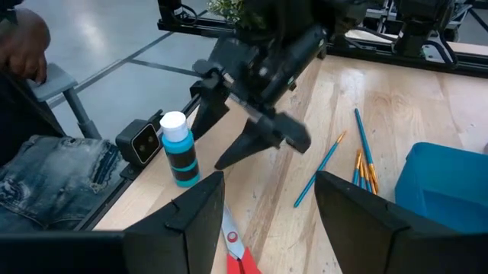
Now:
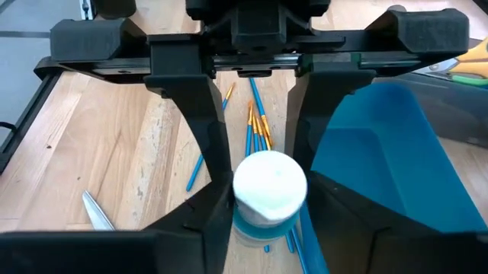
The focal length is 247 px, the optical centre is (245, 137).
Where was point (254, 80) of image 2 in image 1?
[364, 132]
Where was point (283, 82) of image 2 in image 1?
[391, 140]
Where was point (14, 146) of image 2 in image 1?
hidden
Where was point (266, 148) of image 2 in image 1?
[371, 192]
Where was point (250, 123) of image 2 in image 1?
[358, 167]
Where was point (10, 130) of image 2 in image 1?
hidden
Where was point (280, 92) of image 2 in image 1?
[388, 147]
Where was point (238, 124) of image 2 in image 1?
[346, 166]
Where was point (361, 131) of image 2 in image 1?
[477, 205]
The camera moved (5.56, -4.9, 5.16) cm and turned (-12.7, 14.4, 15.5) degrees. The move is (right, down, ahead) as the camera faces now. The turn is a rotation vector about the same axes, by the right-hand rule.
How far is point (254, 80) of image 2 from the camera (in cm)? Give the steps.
In image 1: (364, 132)
Lens distortion: small
Corrected for the turn = (364, 132) rotated by (12.7, -14.4, -15.5) degrees = (286, 56)
Parallax in x = 286 - 254 = 32 px
Pixels from centre = 286 - 245 = 41 px
Depth = (focal length × move right - pixels from centre × move ahead) / parallax = (247 × 5.56 - 41 × 5.16) / 32 = (1373.32 - 211.56) / 32 = 1161.76 / 32 = 36.3 cm
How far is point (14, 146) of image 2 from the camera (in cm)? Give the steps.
In image 1: hidden, so can't triangulate
Estimated depth ≈ 28.7 cm
